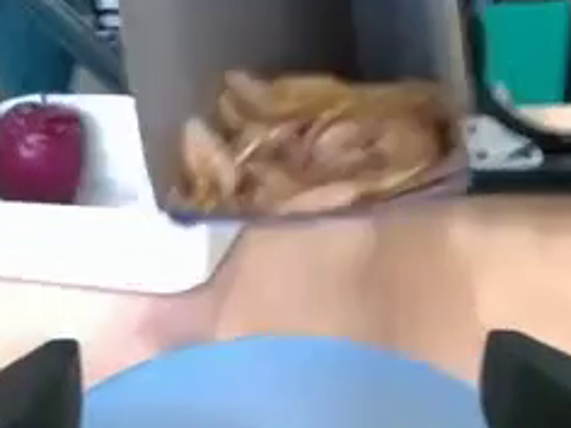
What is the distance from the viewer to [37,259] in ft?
1.564

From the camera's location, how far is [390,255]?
1.645 ft

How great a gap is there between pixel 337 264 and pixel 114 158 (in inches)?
7.25

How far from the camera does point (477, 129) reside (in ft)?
1.949

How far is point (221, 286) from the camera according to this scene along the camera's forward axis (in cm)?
47.5

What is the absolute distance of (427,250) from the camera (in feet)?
1.659

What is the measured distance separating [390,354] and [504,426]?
19.1 centimetres

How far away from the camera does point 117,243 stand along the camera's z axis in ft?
1.499

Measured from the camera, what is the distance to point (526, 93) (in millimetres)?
1736

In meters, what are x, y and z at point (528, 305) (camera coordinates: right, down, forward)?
(0.131, 0.051, 0.443)

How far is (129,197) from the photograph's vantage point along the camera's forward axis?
1.872ft

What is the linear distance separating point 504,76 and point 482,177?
4.021 feet

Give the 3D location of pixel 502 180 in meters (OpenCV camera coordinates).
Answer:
(0.148, -0.023, 0.567)

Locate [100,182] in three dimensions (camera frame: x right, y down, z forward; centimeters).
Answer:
(-13.7, -2.3, 57.0)

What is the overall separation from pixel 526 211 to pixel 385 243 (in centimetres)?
10.5

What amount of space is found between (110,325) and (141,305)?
2.5 centimetres

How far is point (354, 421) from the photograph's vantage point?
29.5 cm
